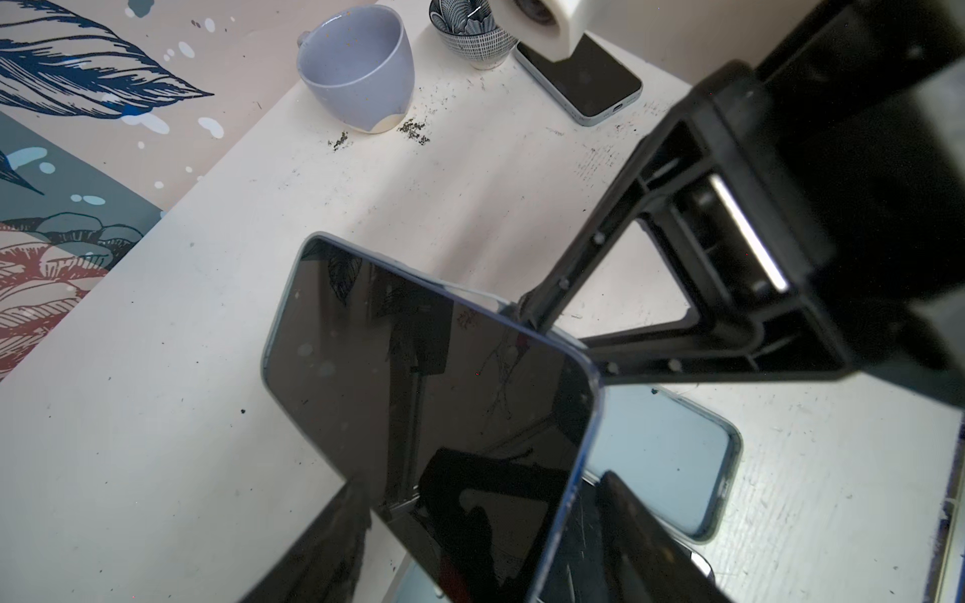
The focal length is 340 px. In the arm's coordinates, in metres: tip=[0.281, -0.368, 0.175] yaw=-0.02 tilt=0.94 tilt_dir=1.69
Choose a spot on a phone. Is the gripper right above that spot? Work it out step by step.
Phone: pixel (418, 375)
Spot straight below the gripper: (483, 489)
Offset right in the picture ≈ -0.021 m
Offset up in the picture ≈ 0.032 m
Picture right, in the arm's axes = (cos(yaw), sin(yaw)) = (cos(-0.02), sin(-0.02)) = (1.000, -0.020)
Picture up, in the arm's axes = (-sin(yaw), cos(yaw)) = (0.020, 1.000)
Move = offset right × picture right + offset up × picture up = -0.021 × (1.000, -0.020) + 0.032 × (0.020, 1.000) = (-0.020, 0.032) m
New position = tip + move = (0.281, -0.368) + (-0.020, 0.032) = (0.261, -0.336) m
Length of the move = √((-0.020)² + 0.032²) = 0.038 m
Lined up (within 0.02 m)? 0.038 ≥ 0.02, so no
